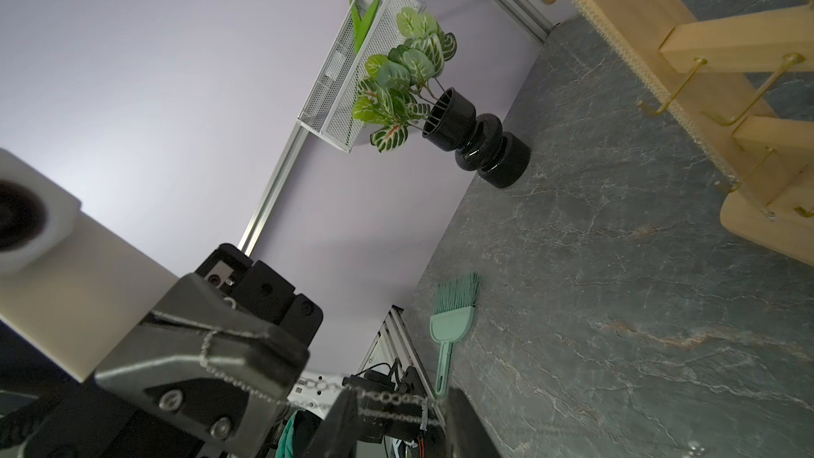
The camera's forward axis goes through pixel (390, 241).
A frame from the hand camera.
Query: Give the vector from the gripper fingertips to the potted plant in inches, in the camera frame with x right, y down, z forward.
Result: [-0.1, -9.3, 14.4]
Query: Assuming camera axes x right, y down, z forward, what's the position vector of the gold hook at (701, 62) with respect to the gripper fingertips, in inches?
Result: [6.4, -5.4, 2.7]
